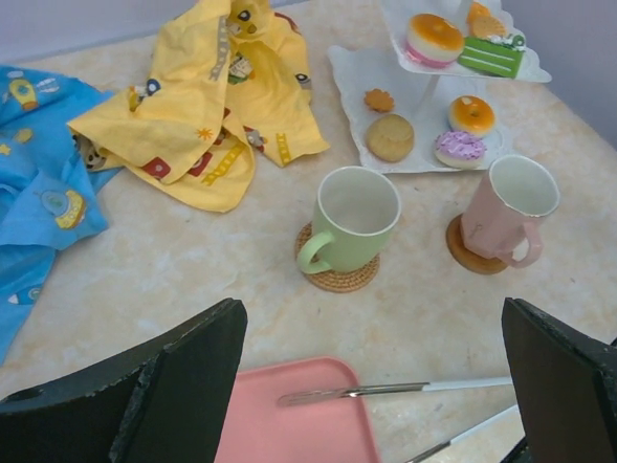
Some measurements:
Looking at this photo, what's the depth of the pale green mug at [356, 199] in cm?
=> approximately 48.0 centimetres
I'd like the real length of the pale green mug at [356, 199], please. Use cm.
=> approximately 11.2 centimetres
What's the actual width across the pale green mug at [356, 199] in cm?
=> approximately 7.1 centimetres
